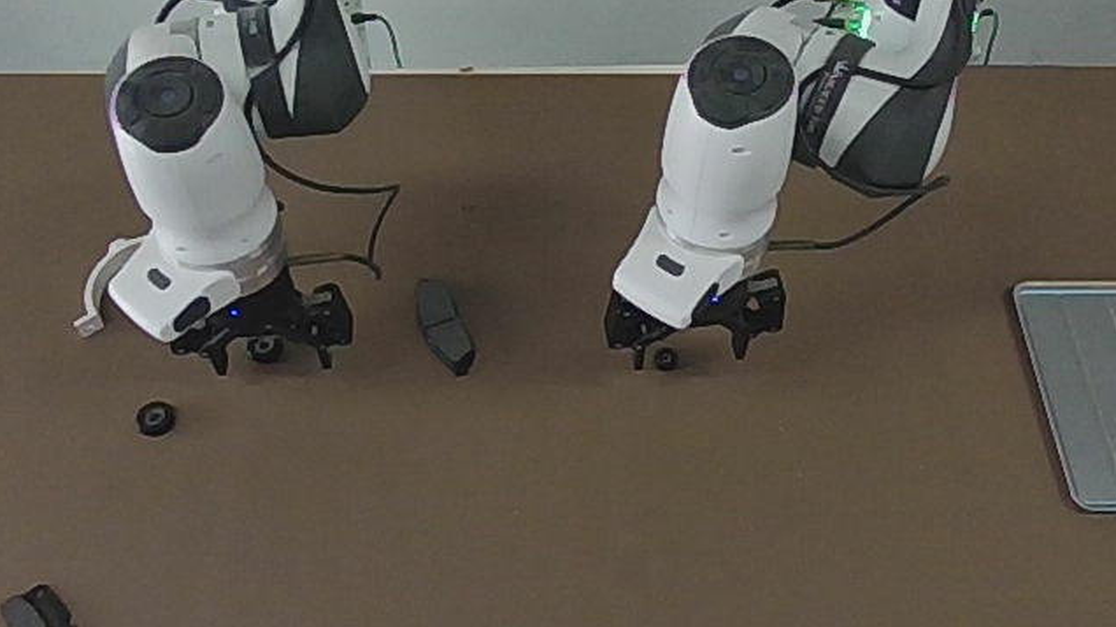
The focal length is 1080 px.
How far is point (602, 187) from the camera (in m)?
1.146
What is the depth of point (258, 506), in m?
0.923
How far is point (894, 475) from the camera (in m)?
0.952
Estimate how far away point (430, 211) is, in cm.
112.0
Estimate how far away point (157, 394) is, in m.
0.986
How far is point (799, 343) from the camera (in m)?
1.036
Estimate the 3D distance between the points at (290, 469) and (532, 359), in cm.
23.8
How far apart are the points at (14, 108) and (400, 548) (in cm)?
70.4
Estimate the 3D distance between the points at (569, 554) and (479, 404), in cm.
16.6
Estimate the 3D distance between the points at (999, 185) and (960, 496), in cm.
36.9
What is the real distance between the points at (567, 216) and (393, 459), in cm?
31.6
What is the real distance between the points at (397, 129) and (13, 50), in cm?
121.0
